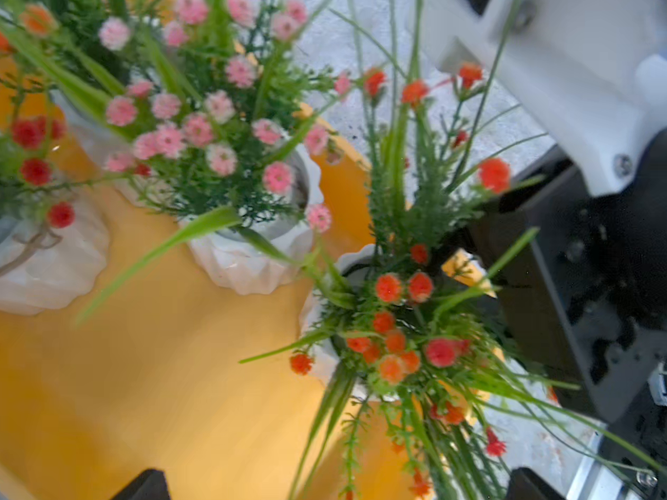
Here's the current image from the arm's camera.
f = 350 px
Question: Is the twine pot at [41, 268] to your left, gripper-wise?
Answer: yep

Question: What's the camera's distance to the twine pot at [41, 268]? Round it. Tell me briefly.
Answer: It's about 8 inches away.

